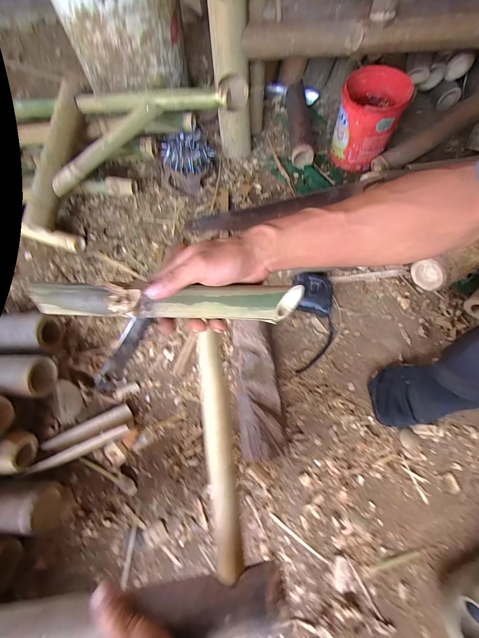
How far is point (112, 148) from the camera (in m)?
0.578
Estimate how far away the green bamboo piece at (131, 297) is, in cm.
28.7
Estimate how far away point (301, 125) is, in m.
0.705
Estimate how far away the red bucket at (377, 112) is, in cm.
66.3
